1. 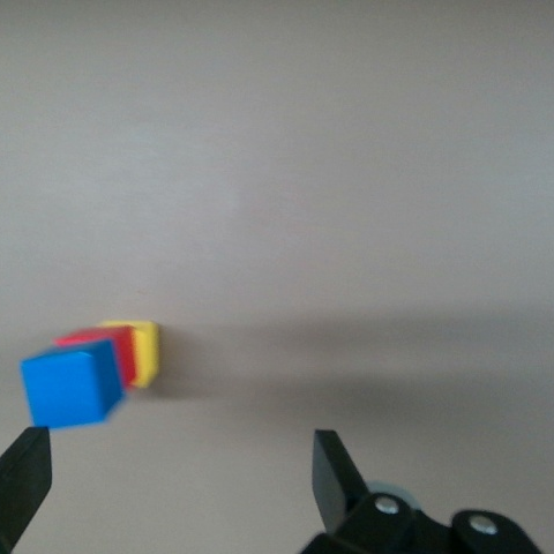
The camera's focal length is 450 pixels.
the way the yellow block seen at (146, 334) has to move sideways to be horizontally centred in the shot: right.
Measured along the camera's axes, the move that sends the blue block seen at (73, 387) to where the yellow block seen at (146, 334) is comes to 29 millimeters to the right, 20 millimeters up and 112 millimeters forward.
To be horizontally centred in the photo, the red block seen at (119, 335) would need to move right.
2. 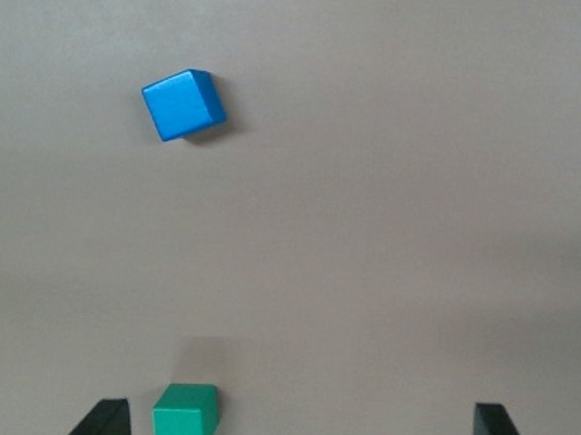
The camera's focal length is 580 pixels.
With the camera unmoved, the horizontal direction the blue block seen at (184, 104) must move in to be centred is right.
